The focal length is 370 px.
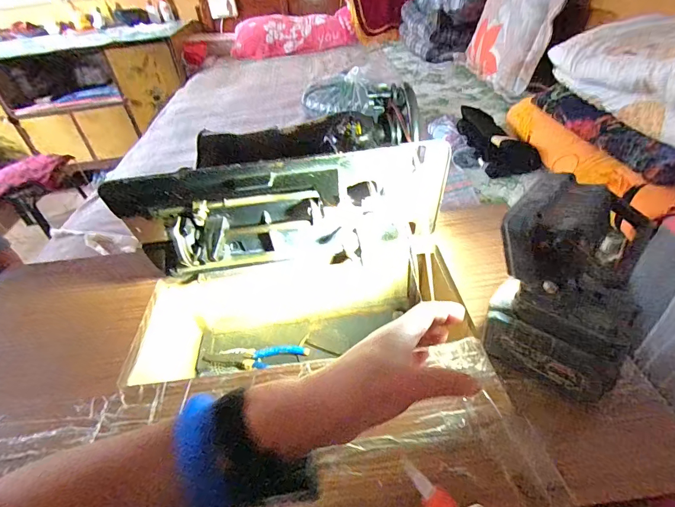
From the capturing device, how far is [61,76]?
2010 millimetres

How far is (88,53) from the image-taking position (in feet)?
6.686

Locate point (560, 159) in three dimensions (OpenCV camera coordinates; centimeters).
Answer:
(51.1, -21.5, 84.9)

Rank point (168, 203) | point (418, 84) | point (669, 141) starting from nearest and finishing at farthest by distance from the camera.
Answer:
point (168, 203) < point (669, 141) < point (418, 84)

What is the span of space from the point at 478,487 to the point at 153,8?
9.062ft

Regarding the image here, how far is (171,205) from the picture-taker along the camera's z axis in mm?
451

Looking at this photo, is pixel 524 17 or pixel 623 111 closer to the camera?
pixel 623 111

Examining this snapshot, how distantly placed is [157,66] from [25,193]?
3.027 feet

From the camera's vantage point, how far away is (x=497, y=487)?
31.7 cm

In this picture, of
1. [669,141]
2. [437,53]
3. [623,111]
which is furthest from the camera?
[437,53]

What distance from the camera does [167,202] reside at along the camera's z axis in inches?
17.53

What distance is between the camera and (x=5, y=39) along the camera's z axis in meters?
2.052

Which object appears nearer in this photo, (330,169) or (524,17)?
(330,169)

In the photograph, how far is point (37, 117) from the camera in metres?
1.962

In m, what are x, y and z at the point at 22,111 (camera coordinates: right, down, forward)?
(-1.652, -0.743, 1.942)

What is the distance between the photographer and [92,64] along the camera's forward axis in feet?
6.827

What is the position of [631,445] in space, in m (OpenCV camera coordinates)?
(0.259, 0.169, 0.326)

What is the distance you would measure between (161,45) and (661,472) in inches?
92.14

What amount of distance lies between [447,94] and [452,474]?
4.240 ft

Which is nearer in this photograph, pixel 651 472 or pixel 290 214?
pixel 651 472

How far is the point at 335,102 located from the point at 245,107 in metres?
0.549

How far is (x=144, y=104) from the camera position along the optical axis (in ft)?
6.755

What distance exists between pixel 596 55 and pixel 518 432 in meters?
0.806
